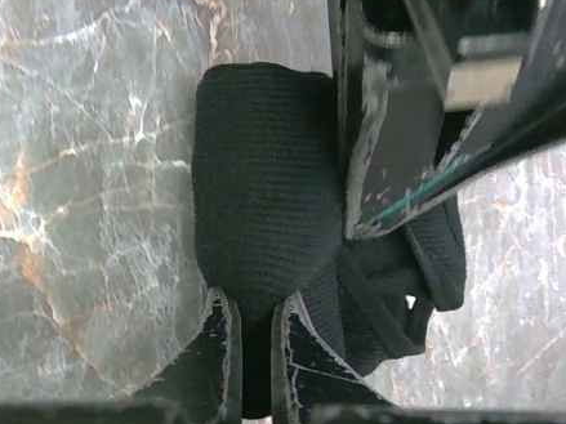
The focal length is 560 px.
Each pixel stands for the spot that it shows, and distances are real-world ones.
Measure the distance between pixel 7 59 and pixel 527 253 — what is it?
0.259 m

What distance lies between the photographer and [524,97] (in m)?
0.123

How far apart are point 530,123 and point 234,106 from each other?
71 mm

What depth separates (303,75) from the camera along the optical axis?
0.150 m

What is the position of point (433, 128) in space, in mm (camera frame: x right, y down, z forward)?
(34, -19, 127)

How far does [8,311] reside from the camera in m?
0.129

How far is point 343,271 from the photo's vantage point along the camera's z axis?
18.1cm

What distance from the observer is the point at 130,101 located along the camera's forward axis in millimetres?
148

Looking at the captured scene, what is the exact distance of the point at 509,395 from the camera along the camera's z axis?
0.288 m

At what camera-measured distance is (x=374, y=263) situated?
191mm

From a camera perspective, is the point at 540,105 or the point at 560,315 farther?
the point at 560,315

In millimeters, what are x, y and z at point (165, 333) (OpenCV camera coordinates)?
(-33, 35, 156)

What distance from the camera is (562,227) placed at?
0.318 m

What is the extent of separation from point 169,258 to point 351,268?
0.198 ft

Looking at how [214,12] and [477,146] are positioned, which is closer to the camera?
[477,146]

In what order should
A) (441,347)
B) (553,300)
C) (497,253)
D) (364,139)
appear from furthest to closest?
(553,300) → (497,253) → (441,347) → (364,139)

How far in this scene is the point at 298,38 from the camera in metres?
0.186

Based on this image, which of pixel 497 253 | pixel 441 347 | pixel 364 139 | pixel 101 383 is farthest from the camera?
pixel 497 253

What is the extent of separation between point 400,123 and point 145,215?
0.239 ft

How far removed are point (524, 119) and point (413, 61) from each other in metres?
0.050

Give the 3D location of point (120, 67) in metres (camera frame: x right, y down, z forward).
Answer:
(-0.043, -0.038, 0.146)

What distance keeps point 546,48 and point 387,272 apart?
126mm

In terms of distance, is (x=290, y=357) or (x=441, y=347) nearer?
(x=290, y=357)
